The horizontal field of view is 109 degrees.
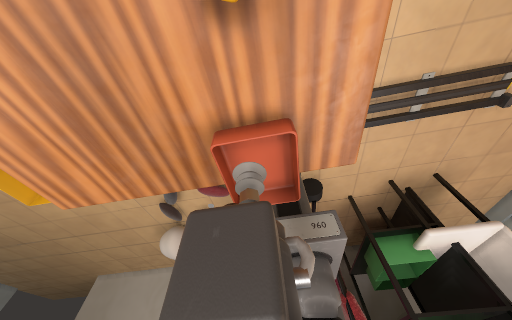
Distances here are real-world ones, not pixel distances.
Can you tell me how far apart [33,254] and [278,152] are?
3476 mm

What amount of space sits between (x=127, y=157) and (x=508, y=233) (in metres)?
2.029

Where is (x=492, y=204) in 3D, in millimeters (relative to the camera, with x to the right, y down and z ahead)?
(2415, 454, 1889)

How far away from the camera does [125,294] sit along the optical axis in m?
2.461

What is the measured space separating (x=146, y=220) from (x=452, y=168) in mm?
2773

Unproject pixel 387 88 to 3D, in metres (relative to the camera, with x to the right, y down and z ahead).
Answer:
(0.727, -0.395, 1.023)

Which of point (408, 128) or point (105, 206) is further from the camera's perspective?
point (105, 206)

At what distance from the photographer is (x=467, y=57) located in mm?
970

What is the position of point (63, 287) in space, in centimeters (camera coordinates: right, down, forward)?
(-312.5, 207.0, 300.3)

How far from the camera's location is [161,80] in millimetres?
287

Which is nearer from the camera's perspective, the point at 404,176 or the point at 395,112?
the point at 395,112

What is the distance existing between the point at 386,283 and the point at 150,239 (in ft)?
8.255

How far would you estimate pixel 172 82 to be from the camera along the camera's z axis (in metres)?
0.290

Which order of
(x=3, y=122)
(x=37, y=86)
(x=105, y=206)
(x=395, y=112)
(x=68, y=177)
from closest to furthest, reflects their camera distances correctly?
(x=37, y=86) < (x=3, y=122) < (x=68, y=177) < (x=395, y=112) < (x=105, y=206)

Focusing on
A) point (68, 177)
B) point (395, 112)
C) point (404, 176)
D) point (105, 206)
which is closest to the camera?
point (68, 177)

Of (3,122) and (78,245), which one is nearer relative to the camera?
(3,122)

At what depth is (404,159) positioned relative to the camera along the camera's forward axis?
1431 millimetres

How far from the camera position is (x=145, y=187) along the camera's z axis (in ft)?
1.457

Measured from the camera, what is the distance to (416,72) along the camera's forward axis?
1.010m

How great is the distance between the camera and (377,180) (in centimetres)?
158.0

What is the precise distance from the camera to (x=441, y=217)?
2.018m

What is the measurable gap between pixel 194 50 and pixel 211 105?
0.272ft

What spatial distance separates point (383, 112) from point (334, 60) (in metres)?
1.126
